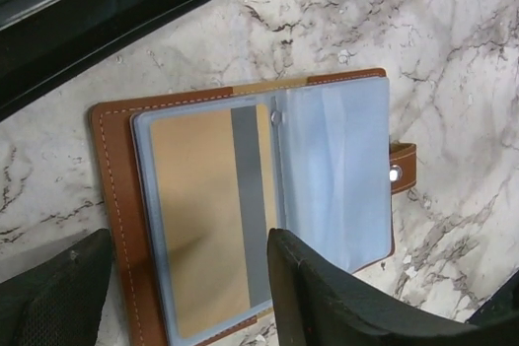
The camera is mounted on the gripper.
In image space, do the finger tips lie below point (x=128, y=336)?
No.
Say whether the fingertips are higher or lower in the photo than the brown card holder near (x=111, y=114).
Lower.
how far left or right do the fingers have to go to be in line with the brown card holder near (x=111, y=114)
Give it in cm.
Left by 2.6 cm.
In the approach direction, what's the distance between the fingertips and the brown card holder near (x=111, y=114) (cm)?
3.2 cm.
